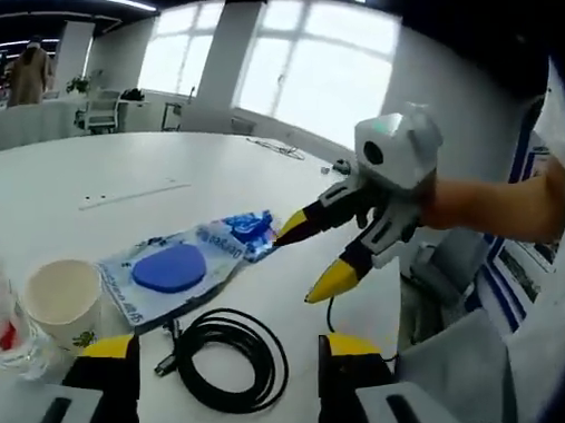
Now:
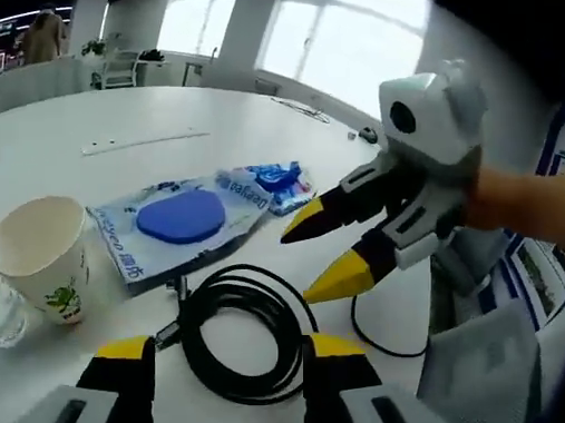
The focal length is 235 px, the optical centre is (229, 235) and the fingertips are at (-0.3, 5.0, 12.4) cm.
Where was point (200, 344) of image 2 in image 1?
[192, 370]
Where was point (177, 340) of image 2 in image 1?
[174, 368]
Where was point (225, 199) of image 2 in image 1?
[205, 252]
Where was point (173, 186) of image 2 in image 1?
[161, 241]
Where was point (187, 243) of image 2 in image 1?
[176, 291]
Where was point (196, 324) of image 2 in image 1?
[188, 355]
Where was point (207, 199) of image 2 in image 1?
[190, 253]
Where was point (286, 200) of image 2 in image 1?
[259, 248]
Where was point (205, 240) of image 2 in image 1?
[191, 289]
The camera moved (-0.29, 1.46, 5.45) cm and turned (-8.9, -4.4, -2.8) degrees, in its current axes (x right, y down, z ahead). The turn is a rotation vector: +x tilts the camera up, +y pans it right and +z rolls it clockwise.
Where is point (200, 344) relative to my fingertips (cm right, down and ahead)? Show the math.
Same point in image 1: (192, 370)
Lens distortion: too large to triangulate
Depth: about 15.0 cm
Right of the camera: about -2.0 cm
Down from the camera: about 7.6 cm
Offset = (right, down, depth) - fingertips = (-2.0, 7.6, 15.0) - (-0.3, 5.0, 12.4) = (-1.7, 2.6, 2.6) cm
Between the fingers? no
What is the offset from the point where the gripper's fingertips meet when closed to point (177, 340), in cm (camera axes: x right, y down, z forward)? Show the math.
Same point in image 1: (174, 368)
Lens distortion: too large to triangulate
Depth: about 16.4 cm
Right of the camera: about -3.9 cm
Down from the camera: about 8.0 cm
Offset = (right, down, depth) - fingertips = (-3.9, 8.0, 16.4) - (-0.3, 5.0, 12.4) = (-3.6, 3.0, 4.0) cm
Between the fingers? no
